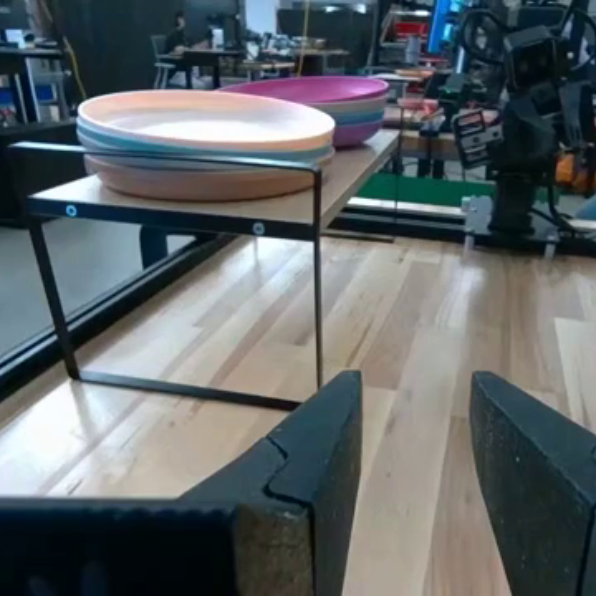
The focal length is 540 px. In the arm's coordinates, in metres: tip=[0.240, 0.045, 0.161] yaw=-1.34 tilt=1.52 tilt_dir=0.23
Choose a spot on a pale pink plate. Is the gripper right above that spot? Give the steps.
Pale pink plate: pixel (199, 118)
Going straight down, the gripper lands: below the picture
Gap right in the picture ≈ -0.162 m
Gap up in the picture ≈ 0.387 m
Picture right, in the arm's axes = (cos(yaw), sin(yaw)) = (cos(-1.34), sin(-1.34)) = (0.229, -0.973)
Picture up, in the arm's axes = (-sin(yaw), cos(yaw)) = (0.973, 0.229)
Move = gap right × picture right + gap up × picture up = -0.162 × (0.229, -0.973) + 0.387 × (0.973, 0.229) = (0.339, 0.246) m
Target = tip + move = (0.240, 0.045) + (0.339, 0.246) = (0.579, 0.291) m
Distance to move = √(0.339² + 0.246²) = 0.419 m
Lined up (within 0.02 m)? 0.419 ≥ 0.02, so no
